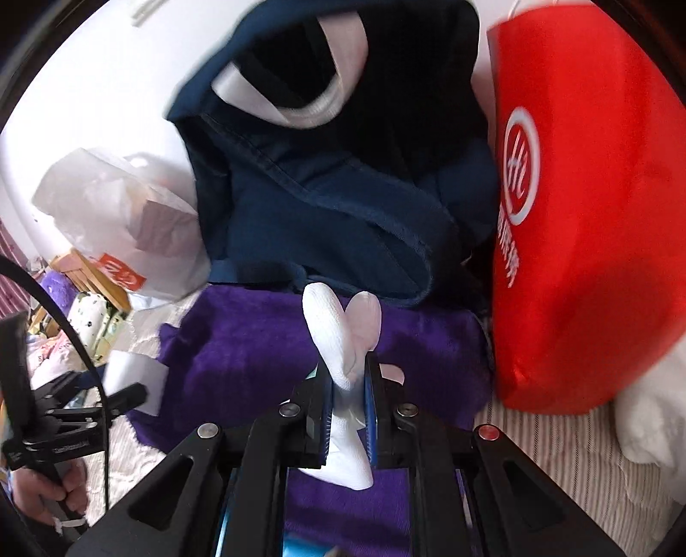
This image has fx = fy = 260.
Depth comparison between the white glove seen at column 343, row 351 and the spot at column 356, row 120: which is farther? -> The spot at column 356, row 120 is more distant.
Depth comparison between the spot at column 483, row 113 and the spot at column 522, row 175: which is farther? -> The spot at column 483, row 113 is more distant.
Depth comparison between the spot at column 403, row 414 and the spot at column 417, row 168: which is farther? -> The spot at column 417, row 168 is more distant.
Depth comparison between the spot at column 461, row 115 and the spot at column 301, row 326: which is farther? -> The spot at column 301, row 326 is more distant.
The spot at column 483, row 113 and the spot at column 403, row 414: distance? -> It's about 25.5cm.
Estimate, in the real 3D scene, the distance from the spot at column 356, row 120 to the white glove seen at column 343, row 351. -> The distance is about 18.1cm.
What is the distance between the spot at column 301, row 326 and the spot at column 417, row 168, measured point to point? -> Somewhere around 19.7cm.
